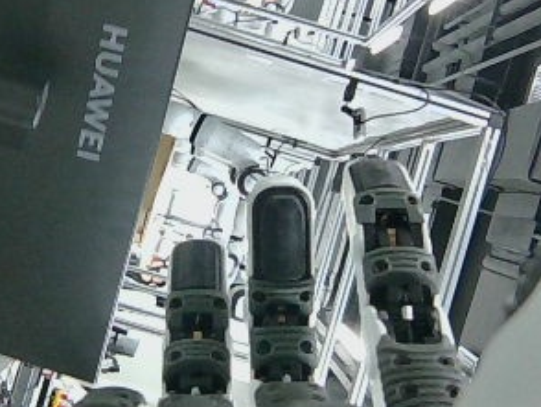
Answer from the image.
From the camera's viewpoint, the farther of pixel (295, 197) and pixel (271, 61) is pixel (271, 61).
Looking at pixel (92, 120) and pixel (310, 85), the one further back is pixel (310, 85).
The camera sees pixel (381, 325) at a depth of 21.3 cm.
Pixel (87, 177) appears at a camera distance of 65.9 cm.
